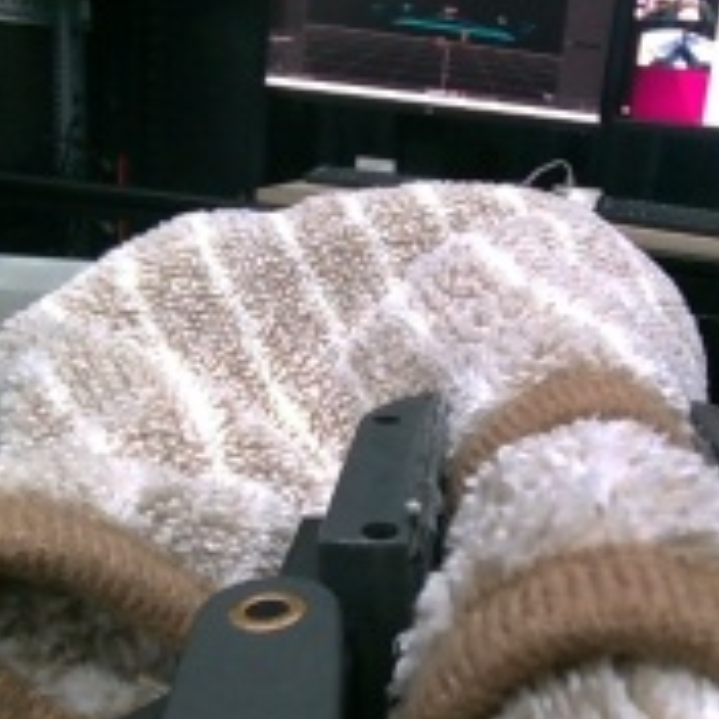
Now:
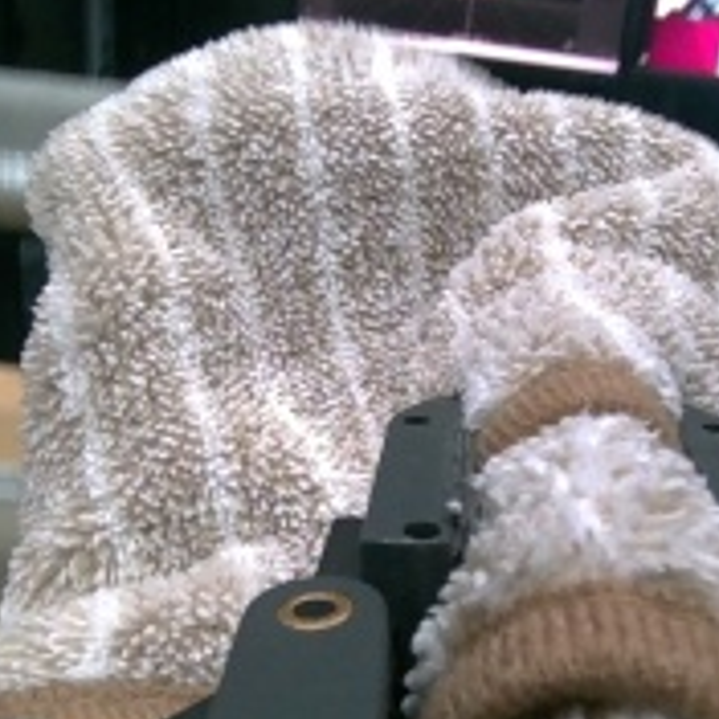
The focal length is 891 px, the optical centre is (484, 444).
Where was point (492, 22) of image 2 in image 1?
[468, 74]
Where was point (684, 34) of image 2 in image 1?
[667, 85]
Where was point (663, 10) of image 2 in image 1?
[645, 61]
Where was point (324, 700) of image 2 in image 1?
on the gripper
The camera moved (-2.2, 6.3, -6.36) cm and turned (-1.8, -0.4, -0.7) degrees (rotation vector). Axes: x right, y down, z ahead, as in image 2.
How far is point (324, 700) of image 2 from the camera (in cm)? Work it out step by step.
In image 1: it moves with the camera, so can't triangulate
Depth ≈ 6.4 cm
